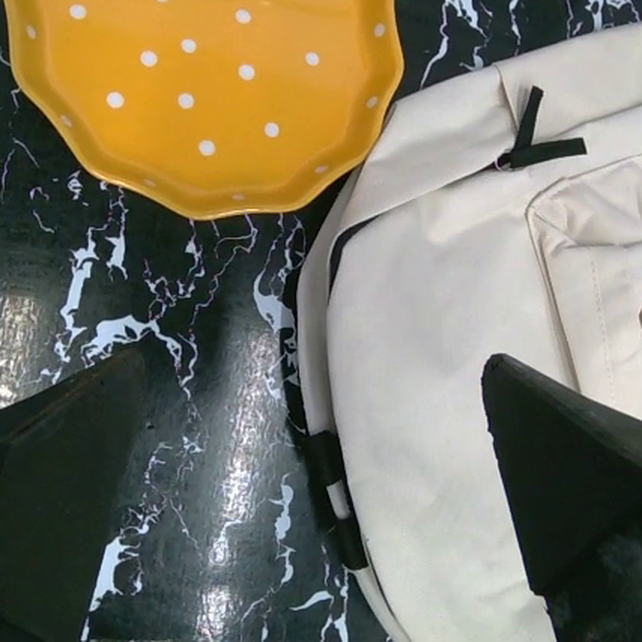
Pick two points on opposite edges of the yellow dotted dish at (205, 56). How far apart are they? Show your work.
Physical size ≈ 19.2 cm
Edge pixels: (12, 70), (402, 70)
Apparent size = 402 − 12 = 390 px
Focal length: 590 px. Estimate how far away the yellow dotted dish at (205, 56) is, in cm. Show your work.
Distance from the camera = focal length × physical size / apparent size = 590 × 19.2 / 390 = 29.0 cm
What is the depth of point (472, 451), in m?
0.319
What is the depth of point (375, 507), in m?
0.298
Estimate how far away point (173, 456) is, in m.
0.299
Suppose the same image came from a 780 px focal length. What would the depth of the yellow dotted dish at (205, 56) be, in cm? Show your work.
Distance from the camera = focal length × physical size / apparent size = 780 × 19.2 / 390 = 38.4 cm
